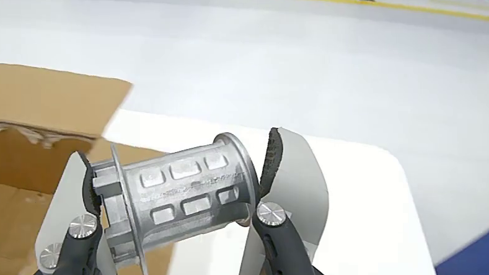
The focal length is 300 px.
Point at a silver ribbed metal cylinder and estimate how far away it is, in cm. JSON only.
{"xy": [173, 205], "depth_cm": 14.8}
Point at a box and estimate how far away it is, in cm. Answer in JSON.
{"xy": [9, 99], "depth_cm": 39.5}
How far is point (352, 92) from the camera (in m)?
1.78
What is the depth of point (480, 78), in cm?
192.2
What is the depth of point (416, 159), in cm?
144.1
